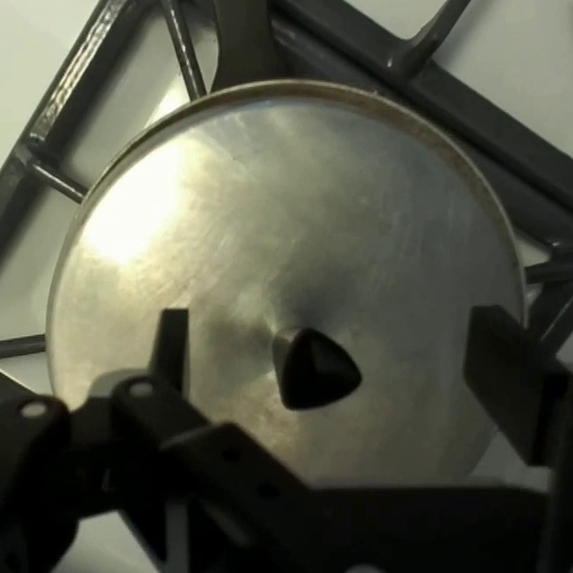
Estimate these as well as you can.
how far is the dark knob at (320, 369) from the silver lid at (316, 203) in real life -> 5.4 centimetres
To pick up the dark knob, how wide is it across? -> 2.1 centimetres
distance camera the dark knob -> 17.3 centimetres
